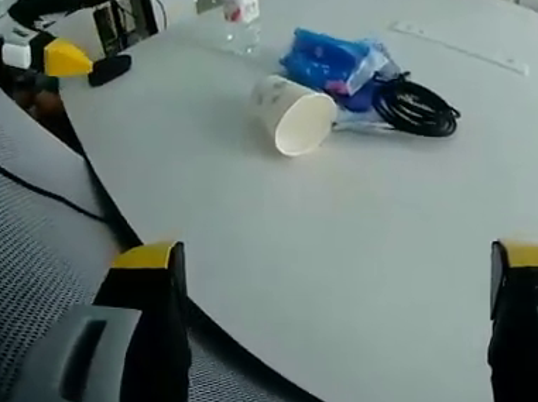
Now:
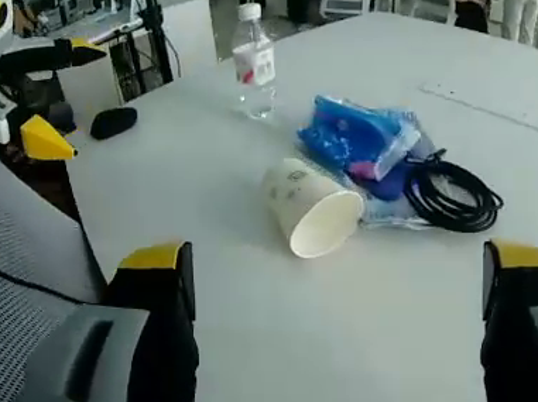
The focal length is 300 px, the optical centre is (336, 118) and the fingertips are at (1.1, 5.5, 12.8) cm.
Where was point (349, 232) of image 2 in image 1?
[325, 133]
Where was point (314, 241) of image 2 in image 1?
[295, 140]
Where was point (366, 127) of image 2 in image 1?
[339, 53]
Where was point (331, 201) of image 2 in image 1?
[307, 100]
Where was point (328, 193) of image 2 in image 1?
[305, 94]
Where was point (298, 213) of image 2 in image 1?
[280, 112]
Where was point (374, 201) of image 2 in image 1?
[347, 112]
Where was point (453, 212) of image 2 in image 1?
[417, 120]
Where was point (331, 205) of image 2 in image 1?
[307, 105]
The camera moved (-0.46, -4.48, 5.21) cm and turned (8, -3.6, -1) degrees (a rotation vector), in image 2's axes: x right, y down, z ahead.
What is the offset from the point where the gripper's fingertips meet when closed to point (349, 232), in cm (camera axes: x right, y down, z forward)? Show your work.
In image 1: (325, 133)
Lens distortion: too large to triangulate
Depth by eye ~ 26.7 cm
Right of the camera ~ 1.2 cm
Down from the camera ~ 10.7 cm
Offset = (right, down, depth) - fingertips = (1.2, 10.7, 26.7) - (1.1, 5.5, 12.8) = (0.1, 5.2, 13.9) cm
Would the fingertips close on that exact spot? no
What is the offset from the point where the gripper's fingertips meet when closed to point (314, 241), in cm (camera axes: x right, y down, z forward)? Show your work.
In image 1: (295, 140)
Lens distortion: too large to triangulate
Depth by eye ~ 24.7 cm
Right of the camera ~ -1.9 cm
Down from the camera ~ 10.9 cm
Offset = (right, down, depth) - fingertips = (-1.9, 10.9, 24.7) - (1.1, 5.5, 12.8) = (-3.0, 5.4, 11.9) cm
Would the fingertips close on that exact spot? no
